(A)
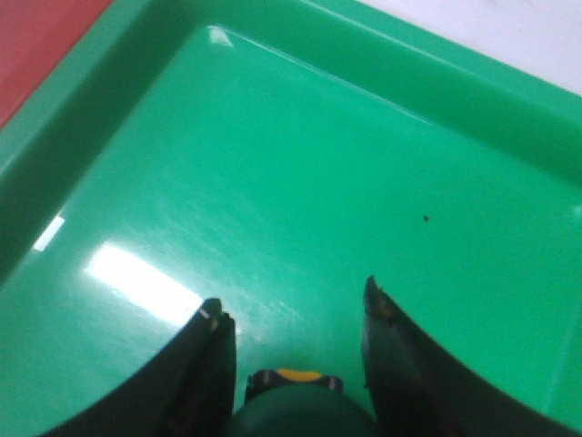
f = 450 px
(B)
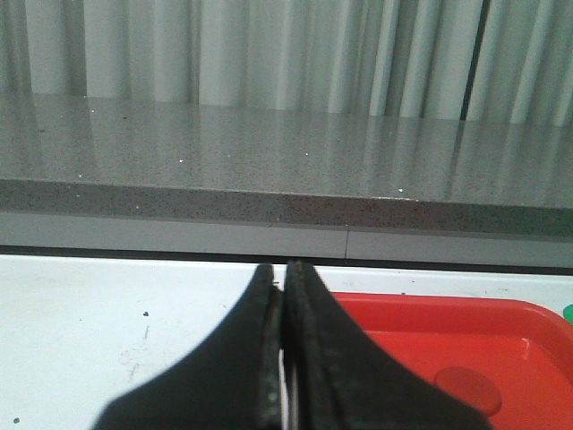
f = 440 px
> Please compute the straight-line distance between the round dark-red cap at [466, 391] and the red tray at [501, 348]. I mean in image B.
About 7.2 inches.
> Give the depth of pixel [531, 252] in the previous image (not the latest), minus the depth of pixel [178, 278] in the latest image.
-12.2 inches.
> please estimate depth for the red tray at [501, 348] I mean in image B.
About 16.4 inches.
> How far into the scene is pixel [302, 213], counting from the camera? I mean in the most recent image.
About 20.8 inches.
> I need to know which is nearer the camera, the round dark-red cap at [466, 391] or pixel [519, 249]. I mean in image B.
The round dark-red cap at [466, 391].
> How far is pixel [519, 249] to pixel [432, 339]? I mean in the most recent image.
About 8.2 inches.
